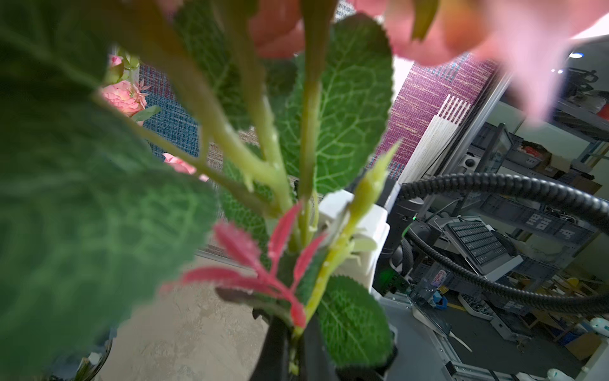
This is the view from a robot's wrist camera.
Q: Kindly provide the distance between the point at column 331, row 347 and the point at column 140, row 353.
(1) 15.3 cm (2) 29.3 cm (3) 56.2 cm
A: 3
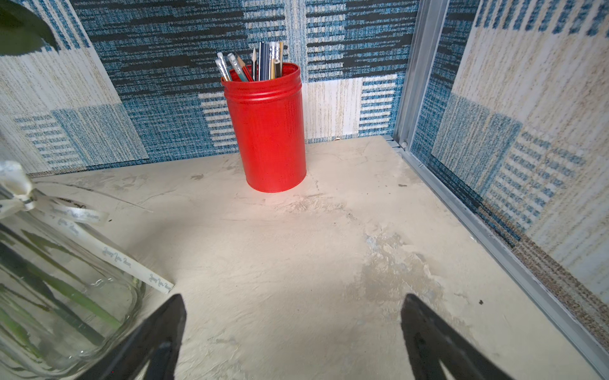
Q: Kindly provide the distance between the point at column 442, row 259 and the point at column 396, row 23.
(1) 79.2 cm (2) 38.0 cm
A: 2
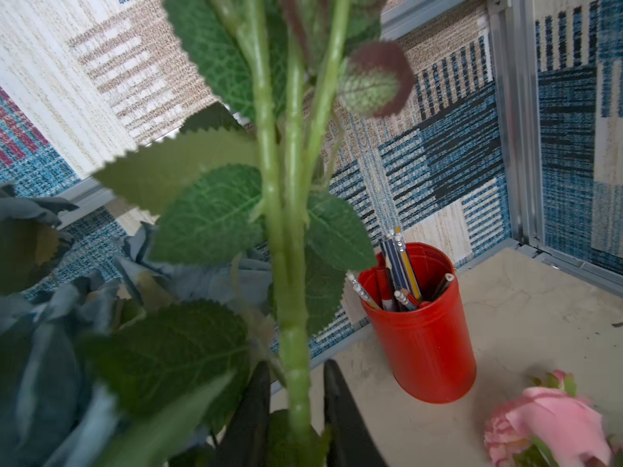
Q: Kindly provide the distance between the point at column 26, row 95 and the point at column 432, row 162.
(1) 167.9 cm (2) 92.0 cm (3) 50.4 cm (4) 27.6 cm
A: 3
